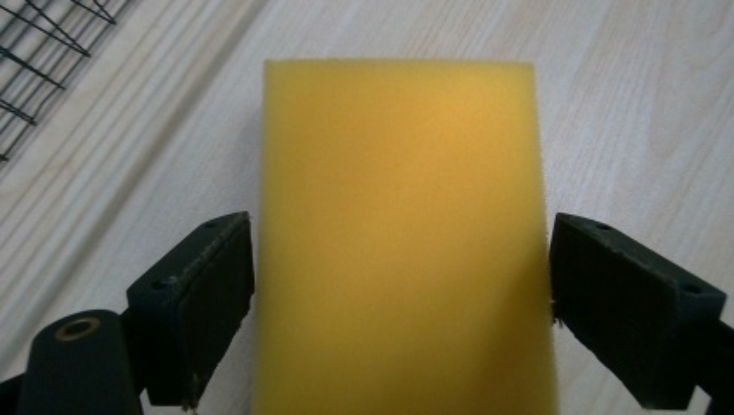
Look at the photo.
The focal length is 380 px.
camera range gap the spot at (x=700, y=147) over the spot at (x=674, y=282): 68 millimetres
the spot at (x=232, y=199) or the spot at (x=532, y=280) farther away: the spot at (x=232, y=199)
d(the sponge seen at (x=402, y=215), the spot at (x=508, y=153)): 32 millimetres
